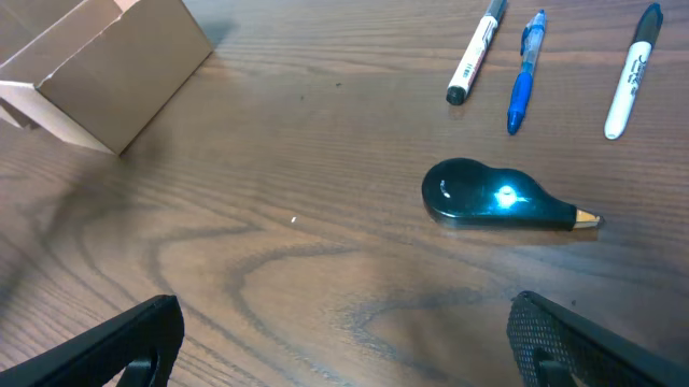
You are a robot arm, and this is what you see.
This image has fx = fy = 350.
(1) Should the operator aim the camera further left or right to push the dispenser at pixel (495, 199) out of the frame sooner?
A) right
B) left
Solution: B) left
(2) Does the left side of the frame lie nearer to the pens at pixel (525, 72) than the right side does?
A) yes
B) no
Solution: B) no
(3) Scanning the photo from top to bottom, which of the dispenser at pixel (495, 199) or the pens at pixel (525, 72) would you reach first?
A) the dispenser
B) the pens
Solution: B) the pens
